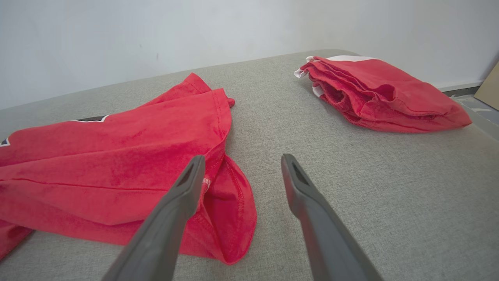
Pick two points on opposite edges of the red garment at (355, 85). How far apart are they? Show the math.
True size ≈ 17.9 cm
Opposite edges: (307, 62), (443, 129)
Size in pixels = √((443 - 307)² + (129 - 62)²) = 152 px
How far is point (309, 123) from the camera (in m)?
0.231
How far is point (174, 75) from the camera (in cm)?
38.2
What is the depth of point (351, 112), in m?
0.219
